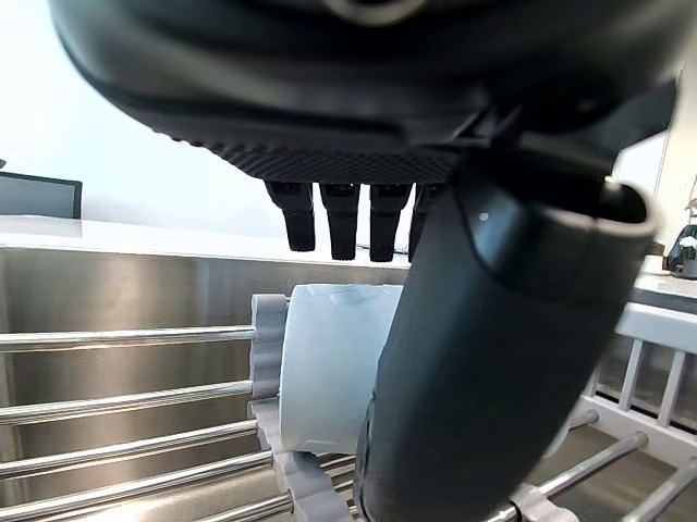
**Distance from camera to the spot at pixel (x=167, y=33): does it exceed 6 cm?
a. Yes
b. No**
b. No

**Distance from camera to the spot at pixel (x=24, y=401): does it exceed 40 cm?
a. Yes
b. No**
b. No

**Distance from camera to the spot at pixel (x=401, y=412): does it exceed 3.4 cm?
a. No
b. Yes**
b. Yes

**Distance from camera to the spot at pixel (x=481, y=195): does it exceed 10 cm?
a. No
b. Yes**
a. No

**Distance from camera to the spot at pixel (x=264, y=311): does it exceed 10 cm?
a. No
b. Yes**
b. Yes

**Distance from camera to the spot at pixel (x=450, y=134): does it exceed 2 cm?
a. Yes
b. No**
a. Yes

